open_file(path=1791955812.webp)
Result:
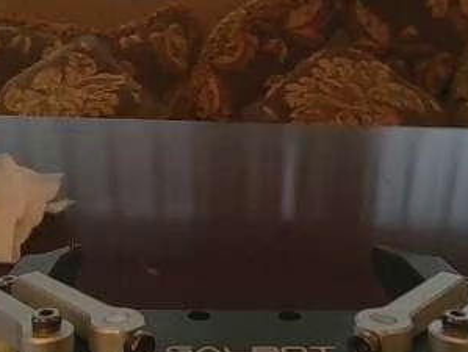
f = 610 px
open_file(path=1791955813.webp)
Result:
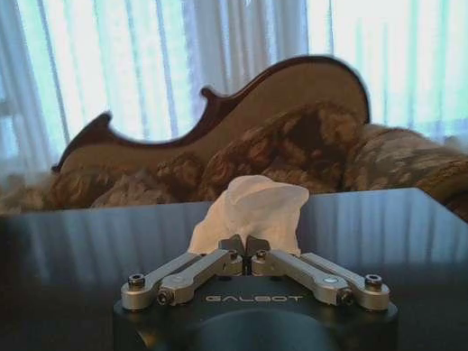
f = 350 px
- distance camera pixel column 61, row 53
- 231.9 cm
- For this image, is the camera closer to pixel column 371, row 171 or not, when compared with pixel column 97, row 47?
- yep
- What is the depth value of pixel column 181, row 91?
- 237.5 cm
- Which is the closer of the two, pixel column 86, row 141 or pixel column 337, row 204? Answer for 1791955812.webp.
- pixel column 337, row 204
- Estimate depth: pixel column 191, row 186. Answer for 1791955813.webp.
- 165.1 cm
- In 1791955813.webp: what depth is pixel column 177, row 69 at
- 233.3 cm
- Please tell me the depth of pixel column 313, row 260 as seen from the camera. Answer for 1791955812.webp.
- 40.5 cm
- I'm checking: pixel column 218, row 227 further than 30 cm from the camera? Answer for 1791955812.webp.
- yep
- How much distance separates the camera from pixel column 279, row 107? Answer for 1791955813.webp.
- 169.8 cm
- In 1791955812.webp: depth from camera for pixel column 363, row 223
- 44.7 cm
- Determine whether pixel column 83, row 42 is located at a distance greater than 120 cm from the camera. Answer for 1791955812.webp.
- yep
